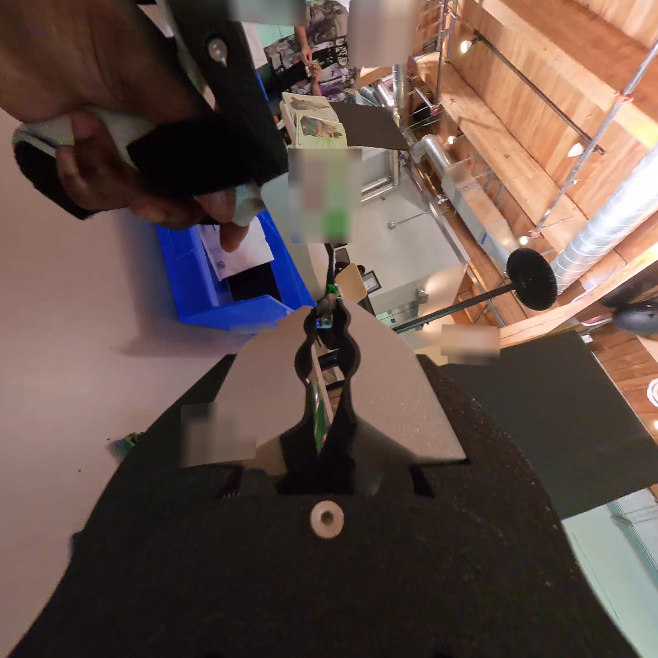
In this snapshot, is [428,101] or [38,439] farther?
[428,101]

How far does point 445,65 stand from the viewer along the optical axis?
424.6 cm

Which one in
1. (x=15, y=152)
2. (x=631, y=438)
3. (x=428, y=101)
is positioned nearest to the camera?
(x=15, y=152)

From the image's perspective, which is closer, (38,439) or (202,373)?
(38,439)

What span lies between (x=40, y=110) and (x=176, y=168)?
0.183 feet

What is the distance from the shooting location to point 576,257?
2.274 meters

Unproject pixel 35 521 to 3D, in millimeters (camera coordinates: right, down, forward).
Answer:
(-140, 92, 132)

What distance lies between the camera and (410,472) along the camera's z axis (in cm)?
6.2

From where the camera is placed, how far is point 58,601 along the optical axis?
0.043m

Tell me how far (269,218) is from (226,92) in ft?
1.396

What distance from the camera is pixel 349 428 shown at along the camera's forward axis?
73 mm

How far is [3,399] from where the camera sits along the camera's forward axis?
13.6cm

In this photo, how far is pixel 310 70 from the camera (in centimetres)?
178.5

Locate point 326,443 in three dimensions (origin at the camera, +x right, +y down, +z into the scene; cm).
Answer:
(-0.3, 12.0, 28.9)

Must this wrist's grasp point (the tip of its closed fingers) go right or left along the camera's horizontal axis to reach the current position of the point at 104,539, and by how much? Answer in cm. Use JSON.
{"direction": "left", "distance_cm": 3.9}

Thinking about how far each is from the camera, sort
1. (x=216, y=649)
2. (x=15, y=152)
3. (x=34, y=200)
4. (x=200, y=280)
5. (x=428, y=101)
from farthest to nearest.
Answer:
(x=428, y=101), (x=200, y=280), (x=34, y=200), (x=15, y=152), (x=216, y=649)

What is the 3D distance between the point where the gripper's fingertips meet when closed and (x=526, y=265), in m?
1.948

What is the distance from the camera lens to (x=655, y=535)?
330.7 centimetres

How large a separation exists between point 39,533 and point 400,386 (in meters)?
0.186

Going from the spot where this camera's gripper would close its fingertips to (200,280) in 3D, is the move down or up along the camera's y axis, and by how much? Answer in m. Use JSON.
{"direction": "up", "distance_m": 0.037}

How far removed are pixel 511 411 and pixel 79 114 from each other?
0.636 m

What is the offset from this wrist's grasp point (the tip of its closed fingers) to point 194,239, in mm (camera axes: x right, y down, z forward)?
(-132, -78, 130)

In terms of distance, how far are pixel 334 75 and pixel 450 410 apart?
2.532 metres

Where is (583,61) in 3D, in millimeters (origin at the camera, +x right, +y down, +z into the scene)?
(1954, -2057, 2120)

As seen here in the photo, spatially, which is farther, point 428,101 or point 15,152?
point 428,101

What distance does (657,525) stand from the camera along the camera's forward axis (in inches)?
131.16

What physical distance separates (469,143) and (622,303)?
133.51 inches
